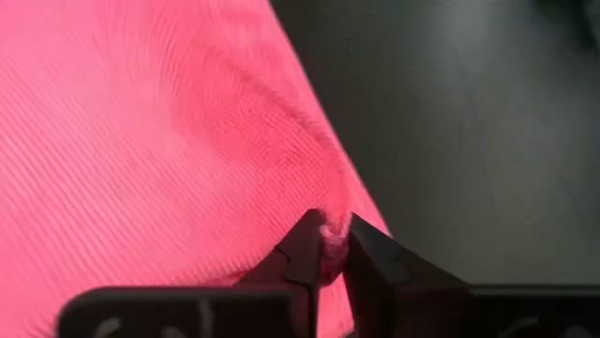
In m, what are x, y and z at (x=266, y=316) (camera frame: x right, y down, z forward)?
(-0.004, 0.017, 0.036)

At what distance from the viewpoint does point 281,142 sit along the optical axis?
0.448ft

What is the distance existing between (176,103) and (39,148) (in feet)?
0.172

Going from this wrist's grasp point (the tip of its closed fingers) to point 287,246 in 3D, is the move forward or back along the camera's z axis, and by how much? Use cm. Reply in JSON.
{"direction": "back", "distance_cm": 3.4}

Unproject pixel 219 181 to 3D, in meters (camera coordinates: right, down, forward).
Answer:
(-0.034, 0.004, 0.125)

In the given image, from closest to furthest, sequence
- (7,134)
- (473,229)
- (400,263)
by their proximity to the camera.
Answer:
1. (400,263)
2. (7,134)
3. (473,229)

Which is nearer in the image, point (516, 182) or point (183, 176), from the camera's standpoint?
point (183, 176)

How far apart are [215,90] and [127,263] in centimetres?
7.8

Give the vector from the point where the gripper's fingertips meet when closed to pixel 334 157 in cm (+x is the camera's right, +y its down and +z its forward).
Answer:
(0.5, -2.6, 3.2)

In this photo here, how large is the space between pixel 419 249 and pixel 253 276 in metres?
0.114

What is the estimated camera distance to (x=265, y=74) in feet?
0.464

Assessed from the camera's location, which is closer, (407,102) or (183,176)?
(183,176)

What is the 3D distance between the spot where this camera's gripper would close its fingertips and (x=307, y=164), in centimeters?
3.6

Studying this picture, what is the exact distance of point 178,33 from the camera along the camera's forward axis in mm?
134

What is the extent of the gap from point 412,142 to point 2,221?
175 millimetres

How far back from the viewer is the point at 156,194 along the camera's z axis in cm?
12.0

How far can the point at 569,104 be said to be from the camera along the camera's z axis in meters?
0.198

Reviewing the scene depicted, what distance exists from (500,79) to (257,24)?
0.492ft

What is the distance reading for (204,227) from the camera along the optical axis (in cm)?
12.1

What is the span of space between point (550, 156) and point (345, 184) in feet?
0.467

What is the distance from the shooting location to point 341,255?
0.093 metres

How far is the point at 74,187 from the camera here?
0.376ft

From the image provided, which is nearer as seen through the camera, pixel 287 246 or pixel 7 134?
pixel 287 246

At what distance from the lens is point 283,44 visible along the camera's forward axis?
0.148 metres

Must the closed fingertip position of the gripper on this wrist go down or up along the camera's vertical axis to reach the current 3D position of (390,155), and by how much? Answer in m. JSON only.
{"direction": "up", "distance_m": 0.028}

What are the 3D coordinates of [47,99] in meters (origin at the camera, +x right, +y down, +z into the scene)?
(-0.099, -0.028, 0.116)

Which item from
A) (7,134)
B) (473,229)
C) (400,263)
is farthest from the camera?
(473,229)
